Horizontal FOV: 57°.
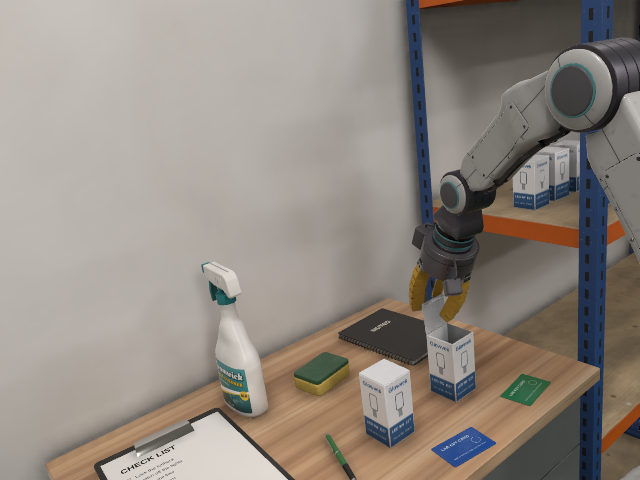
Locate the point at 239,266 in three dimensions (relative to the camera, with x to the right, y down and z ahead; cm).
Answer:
(-16.2, 5.3, 118.2)

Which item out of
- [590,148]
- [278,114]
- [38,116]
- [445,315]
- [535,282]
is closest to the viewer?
[590,148]

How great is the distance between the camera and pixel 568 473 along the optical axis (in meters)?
1.108

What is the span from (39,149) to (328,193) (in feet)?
1.954

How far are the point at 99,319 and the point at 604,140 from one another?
2.713 ft

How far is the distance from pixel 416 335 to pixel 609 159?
681mm

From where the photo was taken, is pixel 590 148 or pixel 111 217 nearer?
pixel 590 148

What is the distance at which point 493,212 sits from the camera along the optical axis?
133.3cm

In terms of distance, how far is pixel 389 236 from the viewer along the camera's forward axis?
4.731 feet

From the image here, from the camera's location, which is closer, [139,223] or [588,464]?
[139,223]

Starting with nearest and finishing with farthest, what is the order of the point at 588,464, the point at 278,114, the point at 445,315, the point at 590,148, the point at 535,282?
the point at 590,148, the point at 445,315, the point at 278,114, the point at 588,464, the point at 535,282

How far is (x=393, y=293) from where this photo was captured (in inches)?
58.47

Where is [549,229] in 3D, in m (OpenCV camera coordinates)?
(0.473, -0.022, 1.213)

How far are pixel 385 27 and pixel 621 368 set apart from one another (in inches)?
42.21

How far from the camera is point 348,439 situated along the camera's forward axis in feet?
3.106

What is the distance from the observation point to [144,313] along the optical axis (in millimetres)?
1070

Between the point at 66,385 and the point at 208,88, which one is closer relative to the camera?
the point at 66,385

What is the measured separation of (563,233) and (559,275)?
87.9 cm

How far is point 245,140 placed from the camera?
3.751 ft

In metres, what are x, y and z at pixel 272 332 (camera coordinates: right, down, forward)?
(-0.102, 0.199, 1.262)

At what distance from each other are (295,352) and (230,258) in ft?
0.821

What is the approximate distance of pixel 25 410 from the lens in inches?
38.04

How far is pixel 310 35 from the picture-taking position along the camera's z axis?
1199 millimetres
